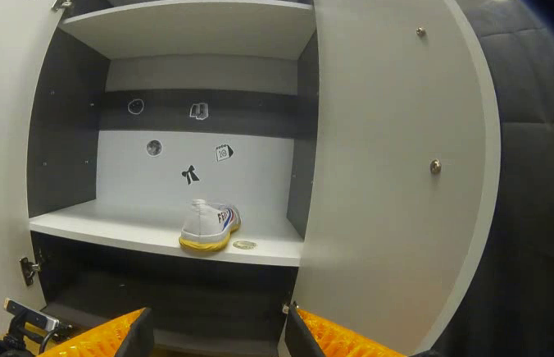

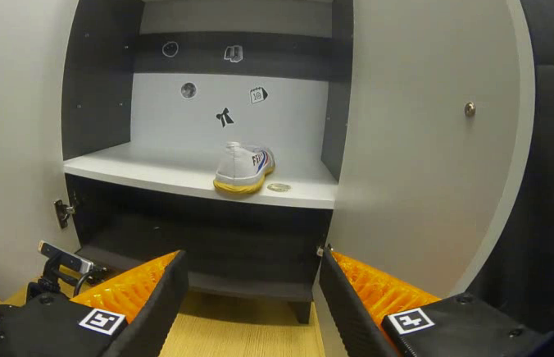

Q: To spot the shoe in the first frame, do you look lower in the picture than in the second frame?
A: Yes.
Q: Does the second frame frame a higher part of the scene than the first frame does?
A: No.
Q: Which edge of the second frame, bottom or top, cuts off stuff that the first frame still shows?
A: Top.
